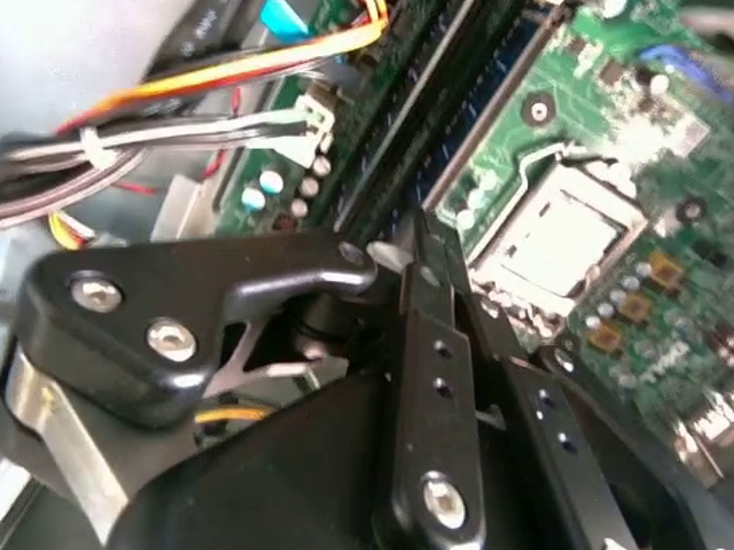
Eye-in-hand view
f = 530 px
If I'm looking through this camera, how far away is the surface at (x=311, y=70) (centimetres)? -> About 13.6 centimetres
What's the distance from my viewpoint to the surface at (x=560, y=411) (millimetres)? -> About 93 millimetres
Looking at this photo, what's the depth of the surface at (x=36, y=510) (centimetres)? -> About 21.6 centimetres
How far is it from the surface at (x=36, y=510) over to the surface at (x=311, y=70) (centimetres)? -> About 20.5 centimetres
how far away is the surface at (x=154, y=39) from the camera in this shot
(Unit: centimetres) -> About 18.6 centimetres
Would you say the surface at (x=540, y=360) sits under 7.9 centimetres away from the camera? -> No
